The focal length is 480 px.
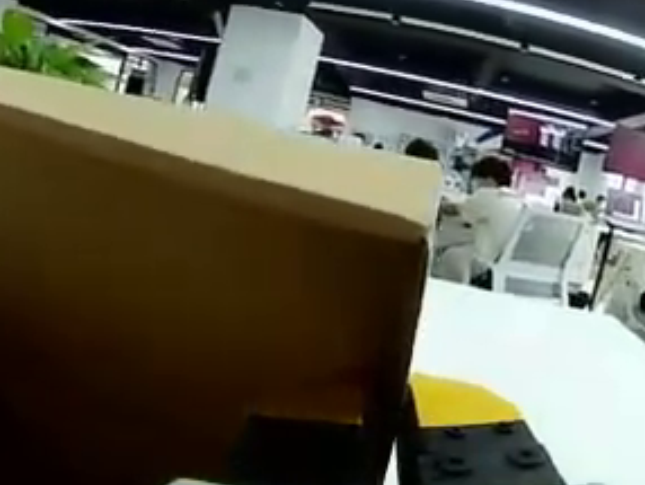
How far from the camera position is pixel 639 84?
409.9cm

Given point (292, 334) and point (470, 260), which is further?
point (470, 260)

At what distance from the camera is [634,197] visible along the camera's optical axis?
10.081ft

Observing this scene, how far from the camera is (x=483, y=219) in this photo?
252.8 cm

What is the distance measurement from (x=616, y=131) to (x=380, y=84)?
2.460 metres

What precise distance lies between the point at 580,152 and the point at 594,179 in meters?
0.340

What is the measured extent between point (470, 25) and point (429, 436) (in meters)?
4.723

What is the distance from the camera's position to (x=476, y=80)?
441.5 cm

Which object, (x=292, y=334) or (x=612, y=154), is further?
(x=612, y=154)

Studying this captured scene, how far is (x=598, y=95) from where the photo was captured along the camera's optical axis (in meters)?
4.335

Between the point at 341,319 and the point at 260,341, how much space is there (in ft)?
0.079

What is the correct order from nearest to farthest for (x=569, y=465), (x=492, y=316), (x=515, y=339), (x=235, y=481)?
(x=235, y=481)
(x=569, y=465)
(x=515, y=339)
(x=492, y=316)

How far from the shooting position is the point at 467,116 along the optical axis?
449.3cm

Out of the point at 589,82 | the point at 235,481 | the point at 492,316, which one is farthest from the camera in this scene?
the point at 589,82

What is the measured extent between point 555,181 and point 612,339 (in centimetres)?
288.9

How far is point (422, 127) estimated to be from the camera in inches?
181.53

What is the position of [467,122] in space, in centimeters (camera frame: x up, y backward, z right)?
(119.0, -453.7, 146.9)

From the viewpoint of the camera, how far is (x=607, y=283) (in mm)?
3371

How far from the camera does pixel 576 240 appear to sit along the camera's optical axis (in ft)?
7.892

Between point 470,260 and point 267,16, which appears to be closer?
point 470,260

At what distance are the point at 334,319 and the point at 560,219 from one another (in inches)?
103.27

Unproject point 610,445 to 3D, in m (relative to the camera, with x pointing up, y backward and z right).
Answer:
(-0.231, -0.406, 0.291)

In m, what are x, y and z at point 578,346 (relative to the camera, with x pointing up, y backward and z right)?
(-0.195, -0.720, 0.428)
